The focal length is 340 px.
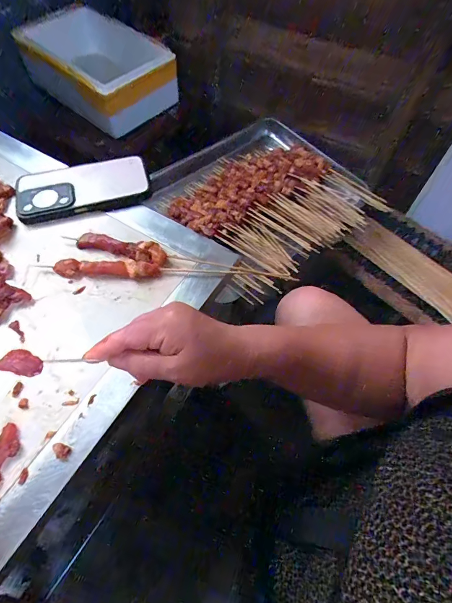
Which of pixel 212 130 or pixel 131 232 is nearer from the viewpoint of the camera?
pixel 131 232

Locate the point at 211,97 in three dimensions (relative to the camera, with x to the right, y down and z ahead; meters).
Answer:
(-0.033, -0.460, 0.755)

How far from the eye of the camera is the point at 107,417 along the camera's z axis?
1.035 ft

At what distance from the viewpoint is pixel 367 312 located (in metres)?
0.689

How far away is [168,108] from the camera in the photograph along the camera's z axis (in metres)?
0.857

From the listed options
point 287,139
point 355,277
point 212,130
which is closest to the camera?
point 355,277

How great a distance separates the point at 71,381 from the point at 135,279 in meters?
0.126

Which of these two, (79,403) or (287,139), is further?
(287,139)

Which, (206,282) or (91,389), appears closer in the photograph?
(91,389)

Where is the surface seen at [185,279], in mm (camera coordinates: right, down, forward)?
(-48, -26, 390)

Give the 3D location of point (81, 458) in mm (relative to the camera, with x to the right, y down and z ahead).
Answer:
(-129, 140, 298)

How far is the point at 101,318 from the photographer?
366 mm

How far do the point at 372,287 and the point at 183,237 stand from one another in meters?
0.458

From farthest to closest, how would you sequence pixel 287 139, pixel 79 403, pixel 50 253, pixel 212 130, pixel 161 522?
pixel 212 130 > pixel 287 139 > pixel 50 253 > pixel 161 522 > pixel 79 403

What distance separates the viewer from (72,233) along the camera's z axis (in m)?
0.418

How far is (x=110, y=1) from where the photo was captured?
849mm

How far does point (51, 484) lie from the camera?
28.6 centimetres

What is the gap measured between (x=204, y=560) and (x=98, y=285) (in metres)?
0.312

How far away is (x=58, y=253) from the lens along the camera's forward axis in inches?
15.88

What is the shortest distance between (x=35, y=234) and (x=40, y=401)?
21.3 centimetres

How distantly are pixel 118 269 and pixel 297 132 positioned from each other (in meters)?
0.593

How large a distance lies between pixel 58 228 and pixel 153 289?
15.4 centimetres

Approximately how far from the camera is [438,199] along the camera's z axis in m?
0.746
